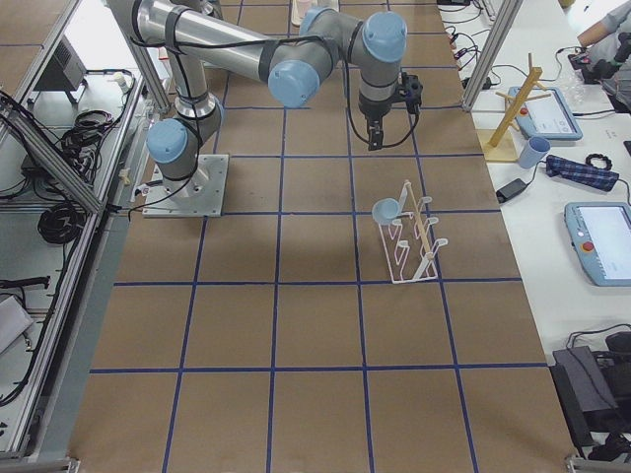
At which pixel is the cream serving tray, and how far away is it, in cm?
(297, 19), 170.4 cm
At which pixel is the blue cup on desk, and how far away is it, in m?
(535, 148), 1.295 m
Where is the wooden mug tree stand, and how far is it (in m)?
(501, 142), 1.400 m
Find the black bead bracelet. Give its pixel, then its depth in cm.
(590, 157), 138.2 cm
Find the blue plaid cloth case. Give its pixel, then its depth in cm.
(585, 174), 130.3 cm
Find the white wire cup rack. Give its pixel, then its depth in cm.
(410, 251), 111.1 cm
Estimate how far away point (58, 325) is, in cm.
167.5
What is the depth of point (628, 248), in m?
1.164
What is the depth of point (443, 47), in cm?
160.6
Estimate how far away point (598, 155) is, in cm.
139.2
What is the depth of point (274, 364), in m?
0.951
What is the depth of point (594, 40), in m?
1.890
